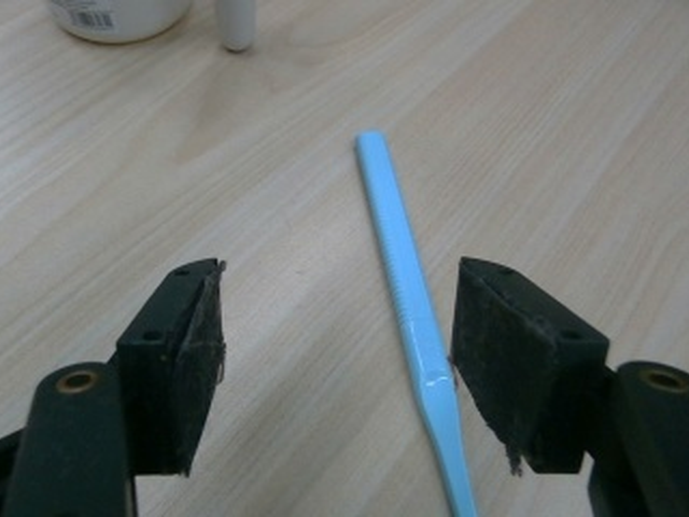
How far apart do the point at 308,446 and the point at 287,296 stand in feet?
0.163

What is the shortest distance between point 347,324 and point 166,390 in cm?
9.6

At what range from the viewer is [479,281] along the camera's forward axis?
9.3 cm

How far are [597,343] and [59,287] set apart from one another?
0.513ft

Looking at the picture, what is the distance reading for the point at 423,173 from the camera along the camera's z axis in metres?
0.196

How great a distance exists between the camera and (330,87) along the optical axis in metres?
0.214

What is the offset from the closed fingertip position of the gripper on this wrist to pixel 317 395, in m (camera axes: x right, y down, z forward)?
(-0.008, 0.035, 0.033)

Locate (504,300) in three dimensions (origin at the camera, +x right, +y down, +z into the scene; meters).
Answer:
(0.028, 0.007, 0.085)

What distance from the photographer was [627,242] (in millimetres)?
192

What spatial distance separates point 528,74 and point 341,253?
14.0cm

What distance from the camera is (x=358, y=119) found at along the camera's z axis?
0.206m

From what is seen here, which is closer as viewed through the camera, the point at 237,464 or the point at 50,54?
the point at 237,464

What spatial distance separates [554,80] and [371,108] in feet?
0.308

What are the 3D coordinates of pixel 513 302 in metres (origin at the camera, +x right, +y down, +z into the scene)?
(0.029, 0.008, 0.084)

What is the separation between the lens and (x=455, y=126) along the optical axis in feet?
0.694

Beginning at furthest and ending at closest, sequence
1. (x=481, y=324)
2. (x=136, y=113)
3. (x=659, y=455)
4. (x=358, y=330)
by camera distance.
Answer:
(x=136, y=113) > (x=358, y=330) > (x=481, y=324) > (x=659, y=455)

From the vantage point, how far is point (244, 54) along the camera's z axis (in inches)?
8.55

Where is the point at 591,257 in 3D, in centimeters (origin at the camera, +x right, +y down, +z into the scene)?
(9.3, 0.0, 18.6)

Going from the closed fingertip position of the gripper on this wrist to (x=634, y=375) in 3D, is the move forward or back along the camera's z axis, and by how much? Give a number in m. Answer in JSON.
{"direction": "back", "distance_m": 0.044}

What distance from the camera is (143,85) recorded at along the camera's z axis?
0.658ft

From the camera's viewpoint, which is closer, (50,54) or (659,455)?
(659,455)

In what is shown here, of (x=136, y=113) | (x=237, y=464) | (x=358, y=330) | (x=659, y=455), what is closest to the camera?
(x=659, y=455)

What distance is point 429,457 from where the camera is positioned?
0.143 m

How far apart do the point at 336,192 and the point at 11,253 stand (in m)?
0.121

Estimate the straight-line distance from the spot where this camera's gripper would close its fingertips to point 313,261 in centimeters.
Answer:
5.7

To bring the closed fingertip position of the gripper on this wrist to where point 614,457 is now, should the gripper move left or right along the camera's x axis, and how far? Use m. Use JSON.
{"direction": "right", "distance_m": 0.039}

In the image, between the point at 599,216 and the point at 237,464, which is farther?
the point at 599,216
